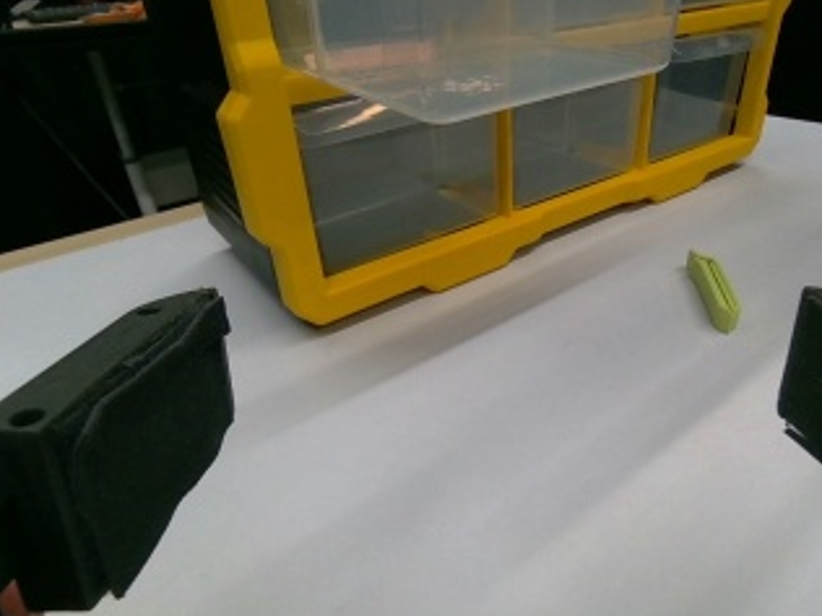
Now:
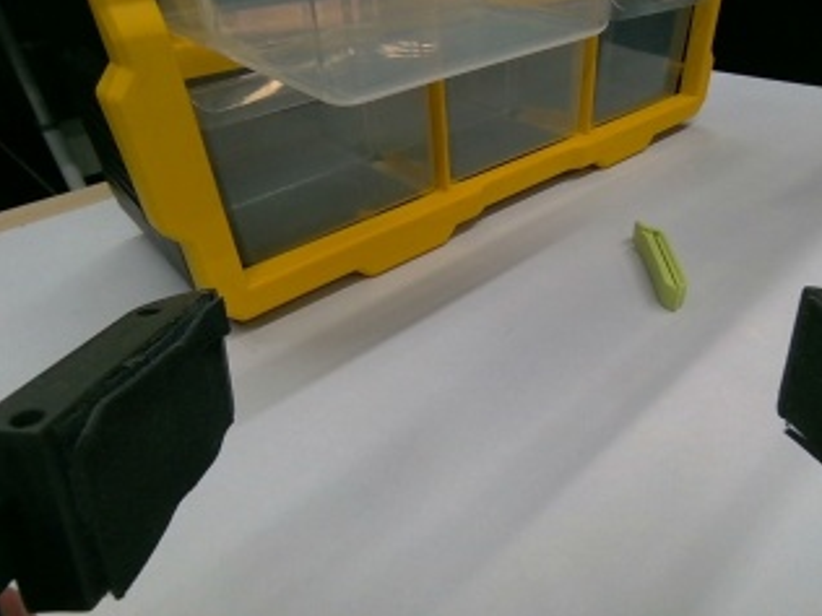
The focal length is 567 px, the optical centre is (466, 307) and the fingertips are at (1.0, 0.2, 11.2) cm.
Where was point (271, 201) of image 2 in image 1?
[349, 220]
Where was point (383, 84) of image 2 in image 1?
[473, 107]
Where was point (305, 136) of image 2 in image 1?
[381, 165]
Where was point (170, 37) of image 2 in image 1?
[282, 70]
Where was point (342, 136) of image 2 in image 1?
[412, 167]
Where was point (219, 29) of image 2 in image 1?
[326, 64]
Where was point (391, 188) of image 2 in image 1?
[457, 212]
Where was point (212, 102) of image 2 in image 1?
[312, 126]
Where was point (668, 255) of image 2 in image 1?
[722, 281]
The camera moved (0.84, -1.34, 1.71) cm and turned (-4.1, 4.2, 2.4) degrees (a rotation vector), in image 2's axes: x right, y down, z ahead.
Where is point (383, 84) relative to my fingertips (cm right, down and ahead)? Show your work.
In image 1: (473, 107)
Lens distortion: small
Without the rotation = (473, 107) rotated by (4.1, -4.2, -2.4) degrees = (421, 60)
Shift in x = 421 − 383 = 38 px
Pixels from centre = 421 − 466 = -45 px
Depth = (focal length × move right − pixels from centre × move ahead) / shift = (567 × 0.84 − (-45) × 1.71) / 38 = (476.28 − (-76.95)) / 38 = 553.23 / 38 = 14.6 cm
Right of the camera = (x − centre x) × depth / focal length = (383 − 466) × 14.6 / 567 = -2.1 cm
Down from the camera = (y − centre y) × depth / focal length = (84 − 307) × 14.6 / 567 = -5.7 cm
From the fingertips = (right, down, depth) − fingertips = (-2.1, -5.7, 14.6) − (1.0, 0.2, 11.2) = (-3.1, -5.9, 3.4) cm
Between the fingers? no
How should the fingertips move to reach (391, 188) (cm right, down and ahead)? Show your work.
In image 1: (457, 212)
Lens distortion: small
Without the rotation = (457, 212) rotated by (4.1, -4.2, -2.4) degrees = (410, 171)
Shift in x = 410 − 391 = 19 px
Pixels from centre = 410 − 466 = -56 px
Depth = (focal length × move right − pixels from centre × move ahead) / shift = (567 × 0.84 − (-56) × 1.71) / 19 = (476.28 − (-95.76)) / 19 = 572.04 / 19 = 30.1 cm
Right of the camera = (x − centre x) × depth / focal length = (391 − 466) × 30.1 / 567 = -4.0 cm
Down from the camera = (y − centre y) × depth / focal length = (188 − 307) × 30.1 / 567 = -6.3 cm
From the fingertips = (right, down, depth) − fingertips = (-4.0, -6.3, 30.1) − (1.0, 0.2, 11.2) = (-5.0, -6.5, 18.9) cm
Between the fingers? no
